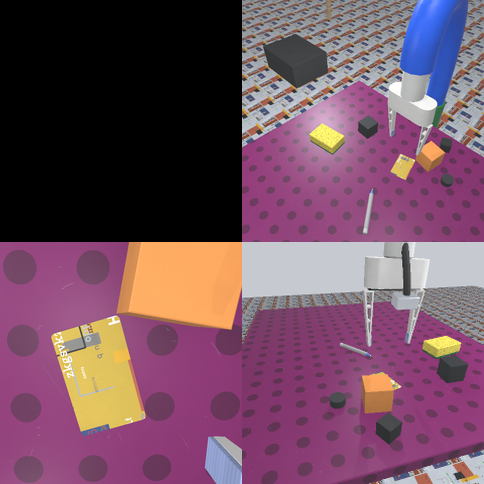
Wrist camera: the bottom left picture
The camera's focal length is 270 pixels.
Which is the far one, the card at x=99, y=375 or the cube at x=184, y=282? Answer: The card sits farther back.
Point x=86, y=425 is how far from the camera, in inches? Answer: I'd say 8.5 in.
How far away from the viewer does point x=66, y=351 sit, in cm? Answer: I'd estimate 20.4 cm.
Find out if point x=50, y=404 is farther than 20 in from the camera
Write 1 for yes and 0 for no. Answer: 0
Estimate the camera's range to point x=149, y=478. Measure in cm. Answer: The depth is 23.2 cm.
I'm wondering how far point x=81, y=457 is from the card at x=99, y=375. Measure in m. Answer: That's roughly 0.071 m.
